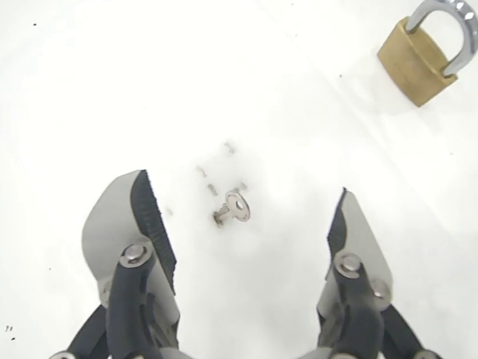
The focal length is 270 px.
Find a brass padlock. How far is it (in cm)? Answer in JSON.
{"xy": [416, 64], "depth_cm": 14.9}
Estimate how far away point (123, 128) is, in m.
0.185
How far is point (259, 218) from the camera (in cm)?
17.2
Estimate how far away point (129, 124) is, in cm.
18.5
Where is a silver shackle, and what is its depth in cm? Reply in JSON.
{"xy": [448, 4], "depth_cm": 11.3}
